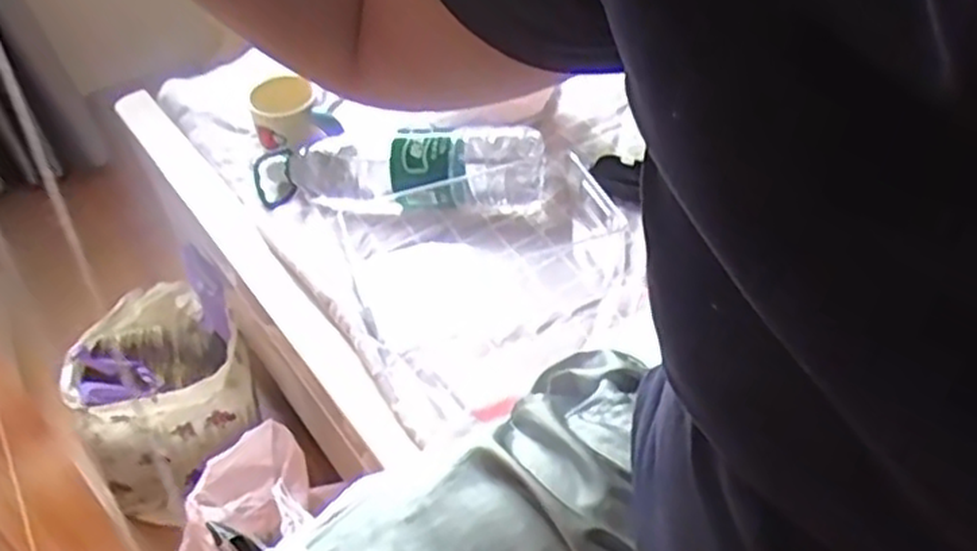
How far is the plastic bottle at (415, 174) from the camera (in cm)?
95.2
